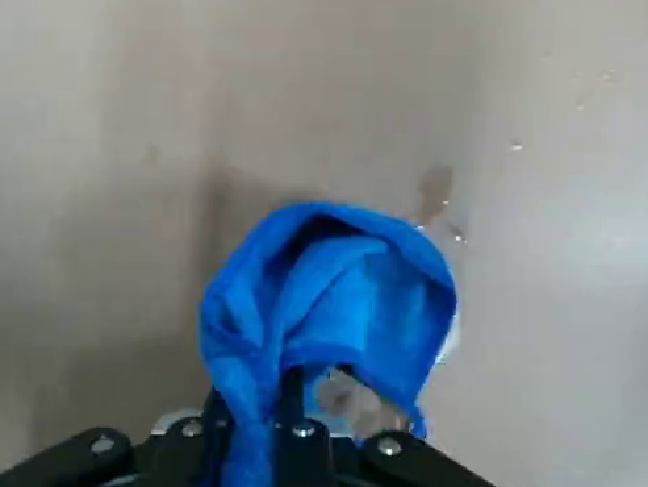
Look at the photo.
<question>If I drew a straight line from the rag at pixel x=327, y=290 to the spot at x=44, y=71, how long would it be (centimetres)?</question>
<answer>10.7 cm</answer>
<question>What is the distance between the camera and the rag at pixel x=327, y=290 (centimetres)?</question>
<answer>14.7 cm</answer>
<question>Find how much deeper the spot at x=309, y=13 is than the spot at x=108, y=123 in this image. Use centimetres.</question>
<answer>2.8 cm</answer>
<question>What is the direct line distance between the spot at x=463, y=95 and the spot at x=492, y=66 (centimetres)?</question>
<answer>2.1 cm</answer>
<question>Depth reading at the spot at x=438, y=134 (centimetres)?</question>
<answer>21.4 cm</answer>
